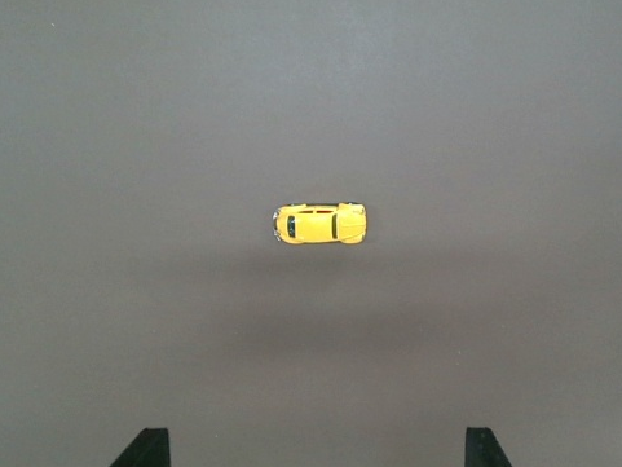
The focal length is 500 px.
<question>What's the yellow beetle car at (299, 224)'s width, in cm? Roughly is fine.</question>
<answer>Looks like 5 cm.</answer>
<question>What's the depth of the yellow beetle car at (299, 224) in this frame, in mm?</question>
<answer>That's 578 mm.</answer>
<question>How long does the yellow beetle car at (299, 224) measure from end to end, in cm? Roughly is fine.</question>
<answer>Around 11 cm, longest side.</answer>
